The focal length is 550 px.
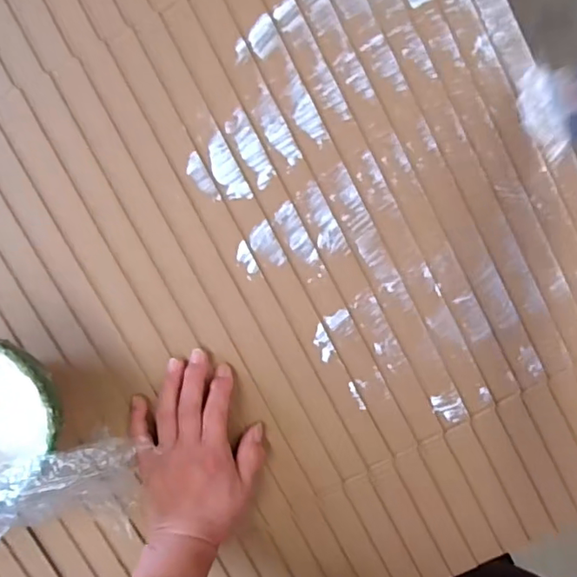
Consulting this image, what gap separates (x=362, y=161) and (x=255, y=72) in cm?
11.1

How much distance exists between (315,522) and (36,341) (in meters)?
0.29

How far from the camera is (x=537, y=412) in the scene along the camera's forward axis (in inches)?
18.76

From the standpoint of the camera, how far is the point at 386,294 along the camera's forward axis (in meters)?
0.48

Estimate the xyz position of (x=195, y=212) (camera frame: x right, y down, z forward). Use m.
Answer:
(-0.073, -0.058, 0.482)

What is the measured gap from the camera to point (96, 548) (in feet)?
1.63

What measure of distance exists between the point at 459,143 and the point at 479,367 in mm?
191

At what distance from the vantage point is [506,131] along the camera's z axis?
470mm

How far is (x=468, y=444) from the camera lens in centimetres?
47.8

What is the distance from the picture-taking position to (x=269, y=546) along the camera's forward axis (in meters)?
0.49

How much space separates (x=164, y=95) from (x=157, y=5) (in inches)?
2.67

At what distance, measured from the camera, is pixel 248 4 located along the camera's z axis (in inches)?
18.77

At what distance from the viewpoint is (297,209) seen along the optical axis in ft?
1.57

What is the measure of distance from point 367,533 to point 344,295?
22.2cm

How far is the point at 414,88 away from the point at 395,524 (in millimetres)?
381

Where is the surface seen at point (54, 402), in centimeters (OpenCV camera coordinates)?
(-17.3, 9.0, 42.4)

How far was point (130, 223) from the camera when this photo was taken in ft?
1.59

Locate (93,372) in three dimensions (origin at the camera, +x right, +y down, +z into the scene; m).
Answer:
(-0.166, 0.077, 0.492)
